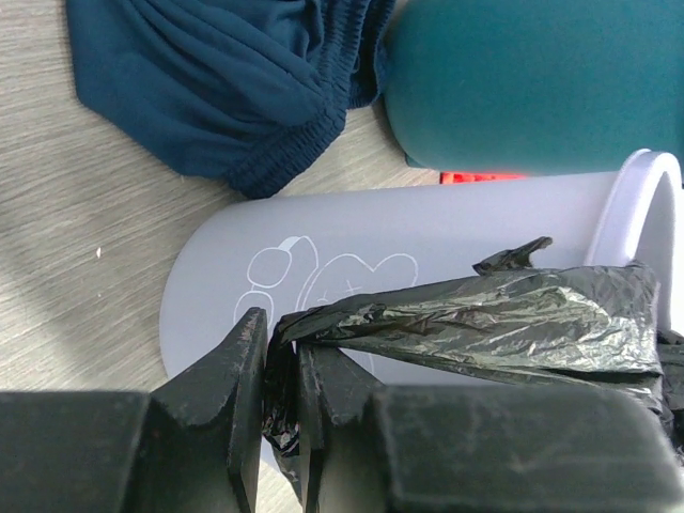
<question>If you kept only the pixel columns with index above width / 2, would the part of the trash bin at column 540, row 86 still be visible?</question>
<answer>Yes</answer>
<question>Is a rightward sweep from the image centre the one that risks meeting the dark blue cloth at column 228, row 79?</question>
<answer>No</answer>
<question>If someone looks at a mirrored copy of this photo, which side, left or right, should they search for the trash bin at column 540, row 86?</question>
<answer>Left</answer>
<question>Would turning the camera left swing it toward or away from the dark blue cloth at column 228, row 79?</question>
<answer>Toward</answer>
